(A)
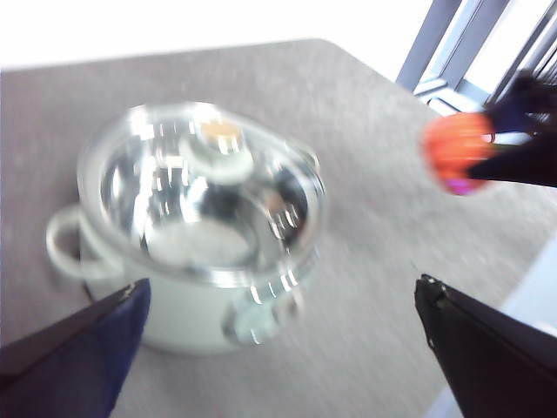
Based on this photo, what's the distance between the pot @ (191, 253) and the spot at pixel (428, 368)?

approximately 12.4 inches

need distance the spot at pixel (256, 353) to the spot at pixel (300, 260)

approximately 5.3 inches

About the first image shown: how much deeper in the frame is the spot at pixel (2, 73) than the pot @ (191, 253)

approximately 6.7 inches

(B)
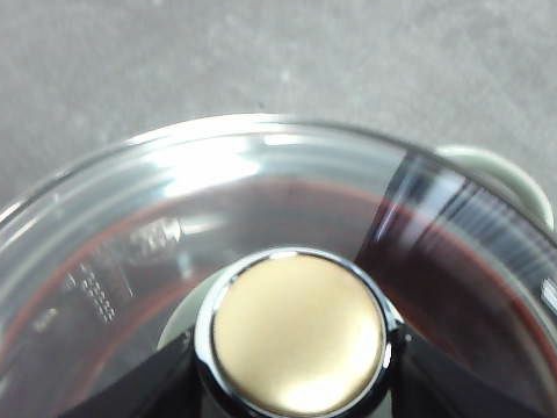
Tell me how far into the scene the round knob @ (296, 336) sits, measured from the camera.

approximately 4.7 inches

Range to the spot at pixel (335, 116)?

approximately 17.0 inches

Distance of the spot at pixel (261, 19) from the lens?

approximately 19.6 inches

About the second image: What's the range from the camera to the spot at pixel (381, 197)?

approximately 9.0 inches

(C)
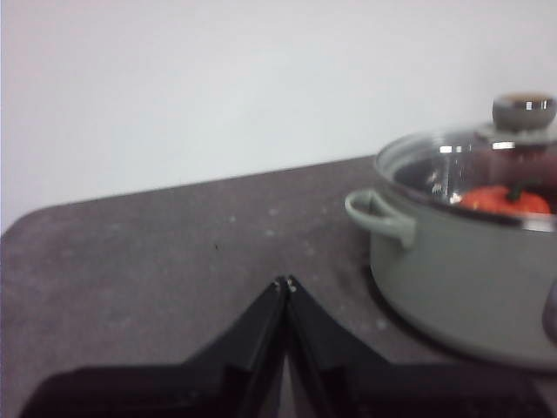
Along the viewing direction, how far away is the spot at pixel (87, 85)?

approximately 27.1 inches

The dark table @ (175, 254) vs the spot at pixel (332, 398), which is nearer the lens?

the spot at pixel (332, 398)

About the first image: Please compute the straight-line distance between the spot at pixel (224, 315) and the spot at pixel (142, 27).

approximately 27.1 inches

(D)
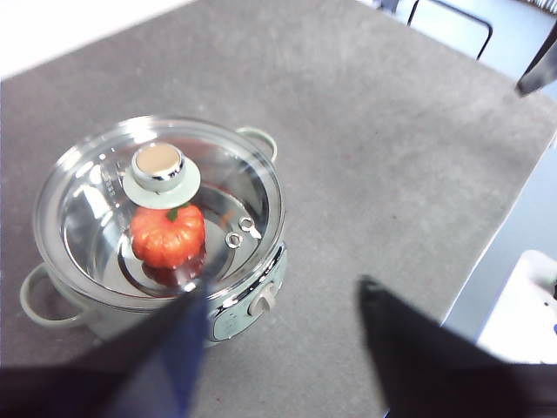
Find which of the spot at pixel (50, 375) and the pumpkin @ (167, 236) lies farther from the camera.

the pumpkin @ (167, 236)

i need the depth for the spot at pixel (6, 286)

approximately 19.0 inches

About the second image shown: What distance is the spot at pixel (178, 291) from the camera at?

approximately 8.6 inches

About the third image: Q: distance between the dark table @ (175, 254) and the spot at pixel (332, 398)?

approximately 19.7 inches

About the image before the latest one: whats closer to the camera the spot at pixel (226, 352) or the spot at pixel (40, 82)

the spot at pixel (226, 352)

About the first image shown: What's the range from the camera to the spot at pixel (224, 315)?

approximately 13.7 inches

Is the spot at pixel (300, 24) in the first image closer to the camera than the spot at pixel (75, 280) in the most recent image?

no

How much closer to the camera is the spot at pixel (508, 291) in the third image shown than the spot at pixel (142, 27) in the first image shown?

21.0 inches

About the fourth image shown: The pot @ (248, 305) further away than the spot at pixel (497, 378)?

yes

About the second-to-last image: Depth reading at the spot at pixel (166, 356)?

approximately 14.4 inches

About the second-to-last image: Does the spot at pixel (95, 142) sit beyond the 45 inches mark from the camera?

no

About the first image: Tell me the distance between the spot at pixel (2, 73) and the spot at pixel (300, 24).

approximately 29.4 inches

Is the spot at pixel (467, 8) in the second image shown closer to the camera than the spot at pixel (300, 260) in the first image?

no

